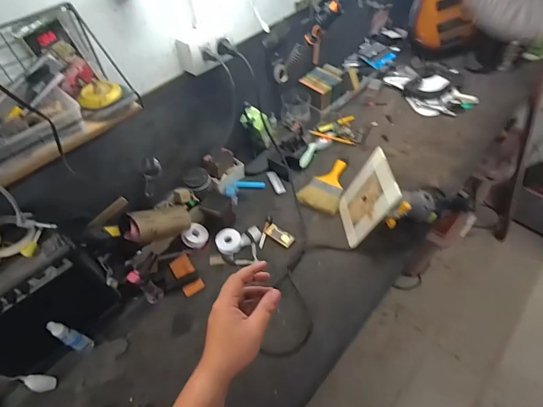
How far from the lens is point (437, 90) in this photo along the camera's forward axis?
1175mm

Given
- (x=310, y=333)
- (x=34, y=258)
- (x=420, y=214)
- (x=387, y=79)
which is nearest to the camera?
(x=34, y=258)

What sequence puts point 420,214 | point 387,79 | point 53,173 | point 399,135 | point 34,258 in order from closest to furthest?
point 34,258
point 53,173
point 420,214
point 399,135
point 387,79

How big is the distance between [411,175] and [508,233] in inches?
38.31

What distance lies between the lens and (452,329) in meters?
1.458

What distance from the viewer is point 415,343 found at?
137.3cm

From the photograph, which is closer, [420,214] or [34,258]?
[34,258]

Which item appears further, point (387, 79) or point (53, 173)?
point (387, 79)

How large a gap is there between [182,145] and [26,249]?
0.416 meters

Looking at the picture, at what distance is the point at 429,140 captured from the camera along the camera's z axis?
3.390ft

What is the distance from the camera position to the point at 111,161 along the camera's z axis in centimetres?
71.5

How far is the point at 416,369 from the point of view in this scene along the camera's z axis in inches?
51.94

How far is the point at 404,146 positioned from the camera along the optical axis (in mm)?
1036

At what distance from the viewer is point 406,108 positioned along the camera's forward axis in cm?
114.5

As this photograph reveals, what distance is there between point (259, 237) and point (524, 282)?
52.88 inches

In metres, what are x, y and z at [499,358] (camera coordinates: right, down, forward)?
(0.895, 0.611, 1.287)

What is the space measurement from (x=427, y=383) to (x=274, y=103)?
120.9cm

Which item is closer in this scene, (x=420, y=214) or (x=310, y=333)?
(x=310, y=333)

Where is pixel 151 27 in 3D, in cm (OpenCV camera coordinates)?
(-23.2, -34.0, 63.4)

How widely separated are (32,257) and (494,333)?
1.625m

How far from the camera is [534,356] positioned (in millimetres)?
1229

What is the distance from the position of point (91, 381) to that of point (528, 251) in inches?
70.78

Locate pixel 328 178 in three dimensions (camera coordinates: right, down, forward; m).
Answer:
(0.162, -0.071, 0.936)
